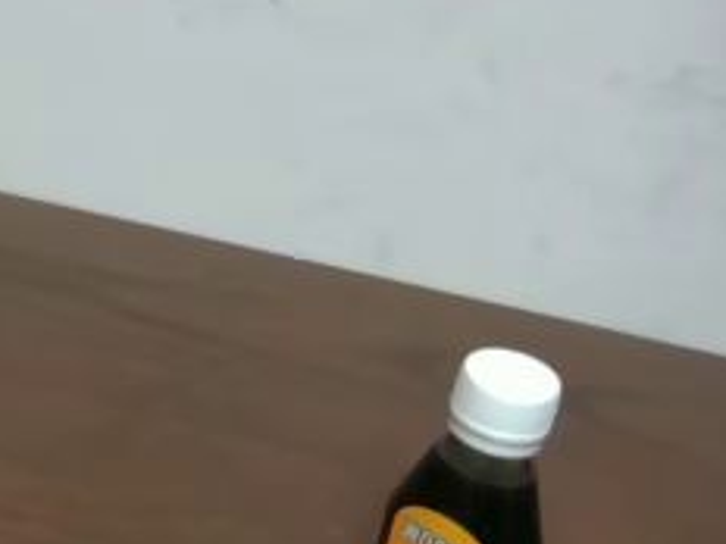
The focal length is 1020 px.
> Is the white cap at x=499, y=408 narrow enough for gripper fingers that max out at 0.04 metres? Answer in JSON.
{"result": true}
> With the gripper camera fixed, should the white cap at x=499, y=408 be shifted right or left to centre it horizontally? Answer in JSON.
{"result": "left"}
